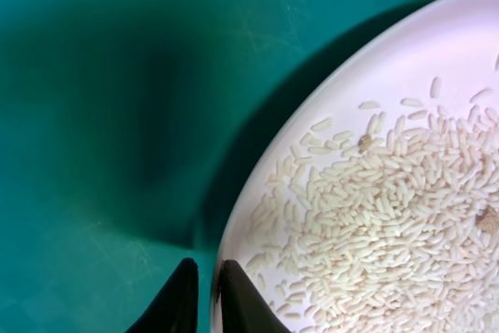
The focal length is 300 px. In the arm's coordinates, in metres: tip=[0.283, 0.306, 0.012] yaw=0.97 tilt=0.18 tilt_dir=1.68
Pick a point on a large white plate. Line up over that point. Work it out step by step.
Large white plate: pixel (444, 44)
Spot straight below the gripper: (202, 249)
Error right in the picture ≈ 0.071 m
Error up in the picture ≈ 0.069 m
Picture right, in the arm's axes = (cos(yaw), sin(yaw)) = (cos(0.97), sin(0.97)) = (0.565, 0.825)
Picture up, in the arm's axes = (-sin(yaw), cos(yaw)) = (-0.825, 0.565)
Move = error right × picture right + error up × picture up = 0.071 × (0.565, 0.825) + 0.069 × (-0.825, 0.565) = (-0.017, 0.098) m
Goal = tip + move = (0.283, 0.306) + (-0.017, 0.098) = (0.266, 0.404) m
Distance to move = √((-0.017)² + 0.098²) = 0.099 m
Lined up to begin with (within 0.02 m)? 0.099 ≥ 0.02, so no
